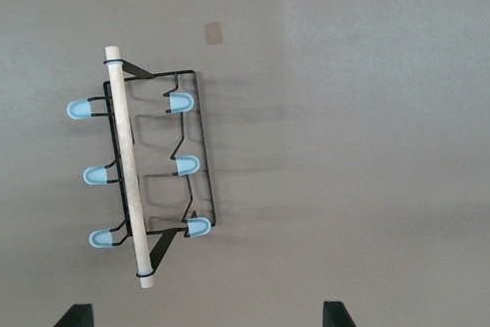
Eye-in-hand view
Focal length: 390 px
Your fingertips get to the black cup holder at <151, 169> if you move the hand 11.1 cm to the left, 1.8 cm up and 40.6 cm forward.
